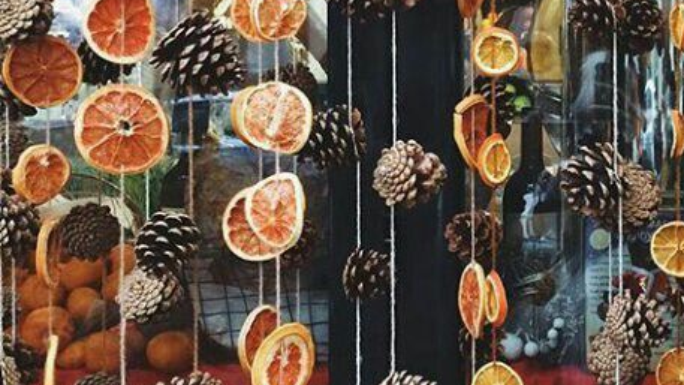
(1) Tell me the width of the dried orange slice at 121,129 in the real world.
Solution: Approx. 0.07 m.
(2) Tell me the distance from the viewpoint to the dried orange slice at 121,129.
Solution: Approx. 1.38 m.
